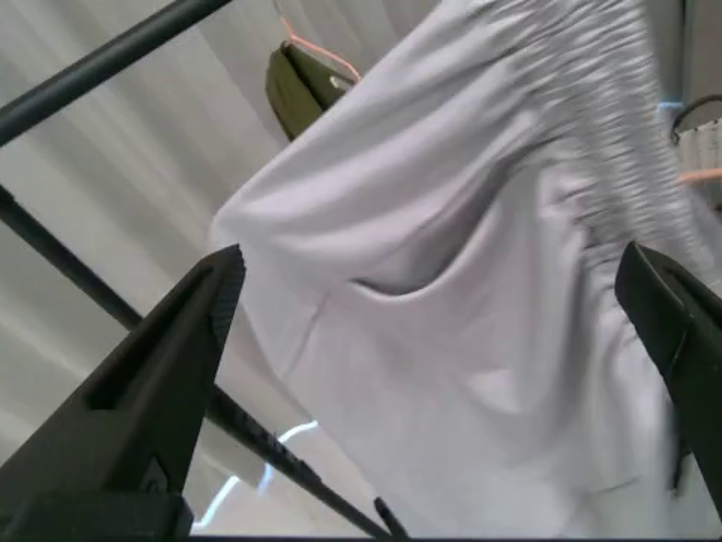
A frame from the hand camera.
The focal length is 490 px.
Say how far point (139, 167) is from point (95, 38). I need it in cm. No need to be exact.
Straight line: 25 cm.

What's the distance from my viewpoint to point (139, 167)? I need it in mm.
It's 1051 mm away.

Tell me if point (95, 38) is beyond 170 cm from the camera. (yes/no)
No

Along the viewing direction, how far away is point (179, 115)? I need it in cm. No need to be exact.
Looks like 105 cm.

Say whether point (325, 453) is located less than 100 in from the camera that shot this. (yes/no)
Yes

